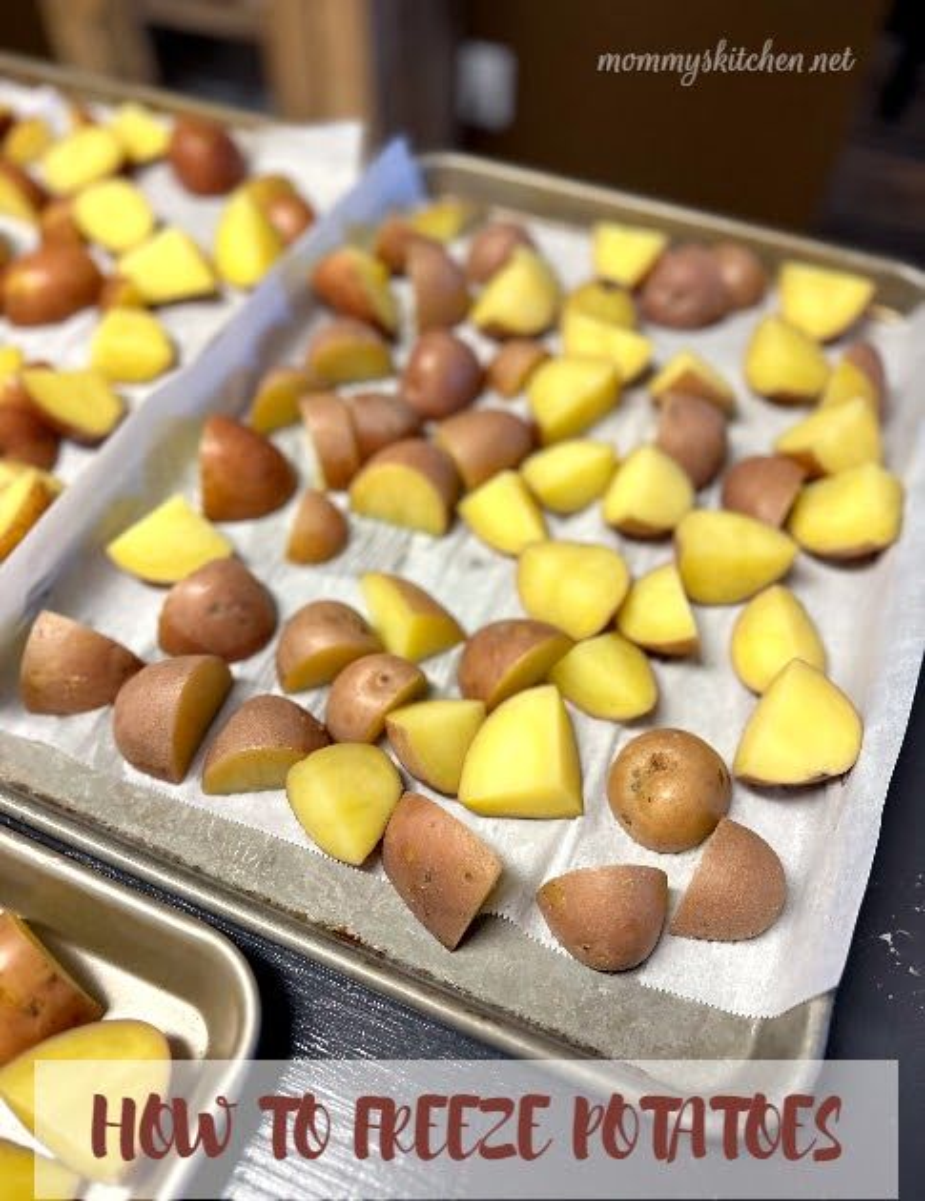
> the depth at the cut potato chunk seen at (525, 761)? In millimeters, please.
456 mm
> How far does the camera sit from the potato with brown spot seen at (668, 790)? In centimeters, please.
44.8 cm
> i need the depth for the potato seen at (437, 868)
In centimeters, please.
43.4 cm
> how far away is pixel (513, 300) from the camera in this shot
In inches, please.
23.8 in
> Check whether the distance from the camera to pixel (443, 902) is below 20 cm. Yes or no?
no
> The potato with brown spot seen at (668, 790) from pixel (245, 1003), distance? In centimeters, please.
13.4 cm
